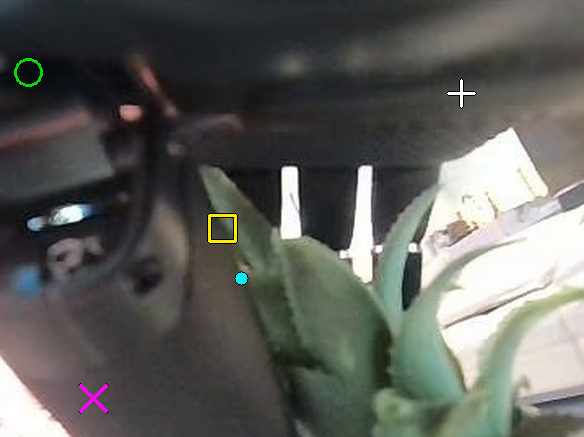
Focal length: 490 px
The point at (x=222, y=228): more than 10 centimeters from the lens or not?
No.
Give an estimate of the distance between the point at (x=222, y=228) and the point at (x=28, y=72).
Around 3.1 centimeters.
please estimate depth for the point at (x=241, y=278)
Around 7.6 centimeters.
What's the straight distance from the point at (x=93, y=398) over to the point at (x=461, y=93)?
Around 6.4 centimeters.
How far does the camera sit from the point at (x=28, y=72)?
Around 5.4 centimeters.
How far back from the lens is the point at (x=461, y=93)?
Around 5.7 centimeters.
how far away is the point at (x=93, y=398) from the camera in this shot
Around 6.9 centimeters.
